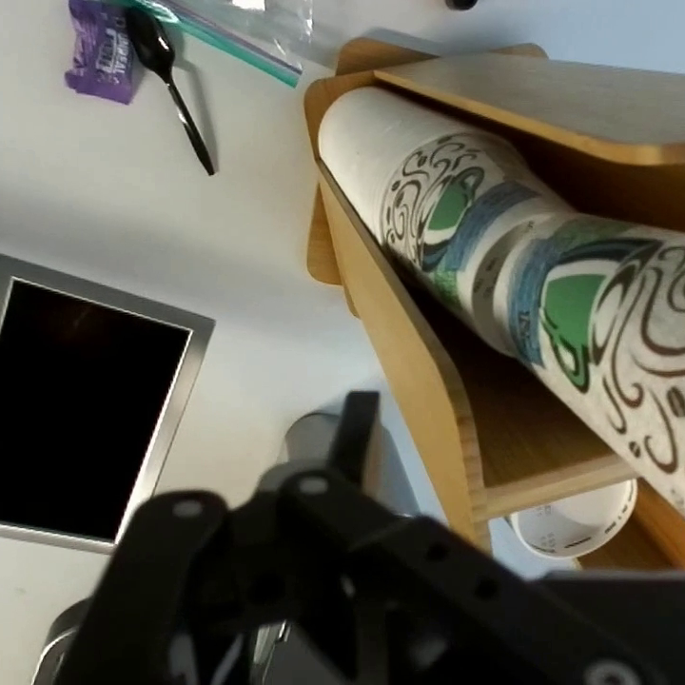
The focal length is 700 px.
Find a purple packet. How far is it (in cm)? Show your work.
Pixel: (97, 77)
Opposite edges: (75, 50), (132, 53)
Apparent size = sqrt((132 - 75)^2 + (53 - 50)^2) = 57 px
True size ≈ 4.2 cm
Distance = focal length * true size / apparent size = 700 * 4.2 / 57 = 51.6 cm
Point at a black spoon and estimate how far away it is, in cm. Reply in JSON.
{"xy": [147, 36], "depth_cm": 54.6}
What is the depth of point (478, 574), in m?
0.087
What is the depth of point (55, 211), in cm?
58.9
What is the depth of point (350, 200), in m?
0.436
